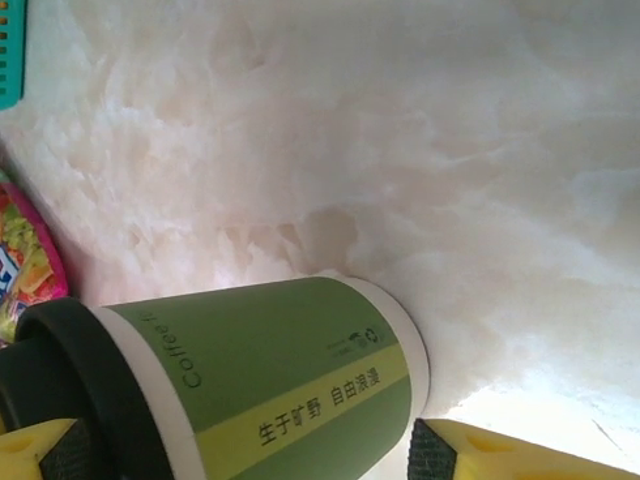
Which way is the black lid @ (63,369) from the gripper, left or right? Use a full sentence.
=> The side of the gripper that the black lid @ (63,369) is on is the left.
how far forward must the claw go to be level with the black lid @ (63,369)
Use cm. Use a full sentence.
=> The gripper's remaining advance to be level with the black lid @ (63,369) is 1.9 cm.
